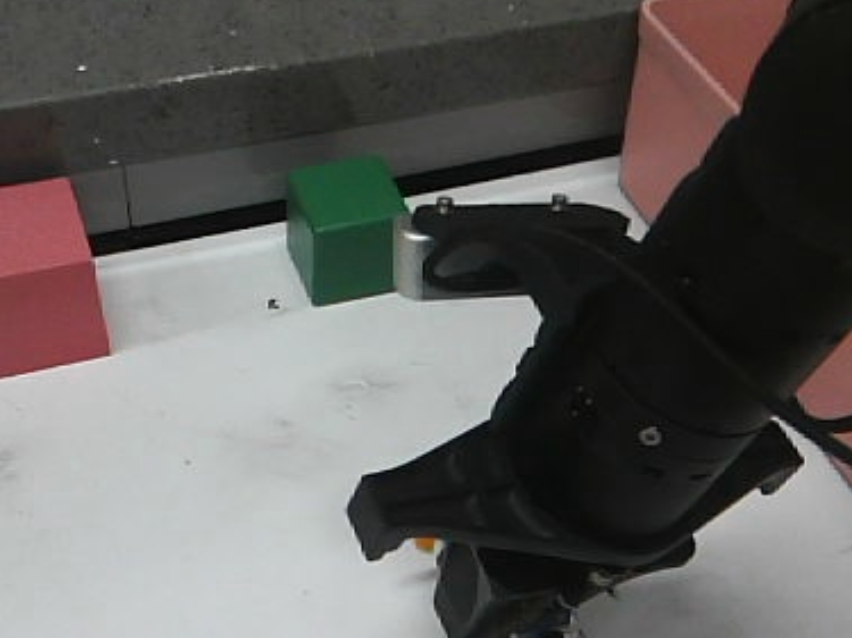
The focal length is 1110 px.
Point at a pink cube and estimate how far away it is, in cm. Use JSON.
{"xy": [19, 250], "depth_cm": 47.9}
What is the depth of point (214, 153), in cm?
54.5
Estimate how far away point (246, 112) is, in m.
0.53
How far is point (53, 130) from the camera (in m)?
0.50
